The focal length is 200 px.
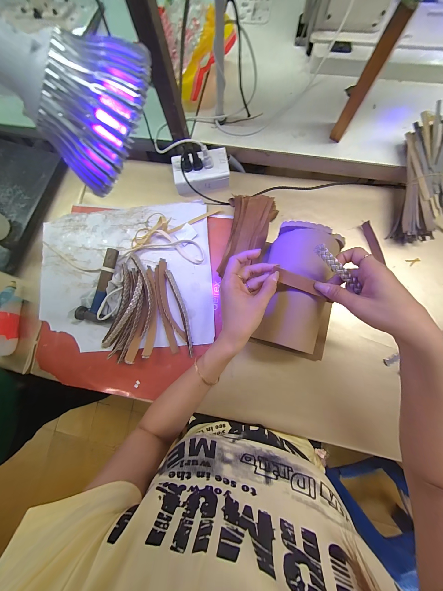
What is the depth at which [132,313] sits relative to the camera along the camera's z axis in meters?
0.406

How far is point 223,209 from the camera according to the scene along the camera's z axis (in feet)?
1.500

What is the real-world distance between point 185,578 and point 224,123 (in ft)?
2.158

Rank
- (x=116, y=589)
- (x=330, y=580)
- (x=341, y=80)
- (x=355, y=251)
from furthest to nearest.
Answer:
(x=341, y=80) > (x=355, y=251) > (x=330, y=580) > (x=116, y=589)

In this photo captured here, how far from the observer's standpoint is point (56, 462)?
3.769ft

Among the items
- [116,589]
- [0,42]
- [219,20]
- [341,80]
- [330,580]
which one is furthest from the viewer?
[341,80]

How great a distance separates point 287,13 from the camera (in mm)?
499

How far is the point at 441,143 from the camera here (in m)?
0.356

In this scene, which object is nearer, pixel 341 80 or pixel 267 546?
pixel 267 546

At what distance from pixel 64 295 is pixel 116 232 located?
0.180 metres

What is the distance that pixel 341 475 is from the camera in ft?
2.819

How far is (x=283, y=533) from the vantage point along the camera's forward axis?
0.567 ft

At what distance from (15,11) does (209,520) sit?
118.0 centimetres

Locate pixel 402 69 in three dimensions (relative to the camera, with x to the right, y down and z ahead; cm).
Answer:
(39.7, -49.5, 44.4)

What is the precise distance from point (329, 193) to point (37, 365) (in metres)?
0.733

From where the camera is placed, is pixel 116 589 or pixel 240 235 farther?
pixel 240 235

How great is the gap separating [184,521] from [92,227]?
1.739ft

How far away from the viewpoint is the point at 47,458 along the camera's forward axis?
1.123 metres

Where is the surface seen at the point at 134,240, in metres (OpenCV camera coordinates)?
(-0.197, -0.126, 0.459)

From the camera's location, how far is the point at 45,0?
51.1 centimetres

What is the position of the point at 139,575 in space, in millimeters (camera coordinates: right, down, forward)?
(-56, 190, 138)

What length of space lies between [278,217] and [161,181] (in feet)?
0.962

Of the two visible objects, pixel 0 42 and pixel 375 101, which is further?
pixel 375 101
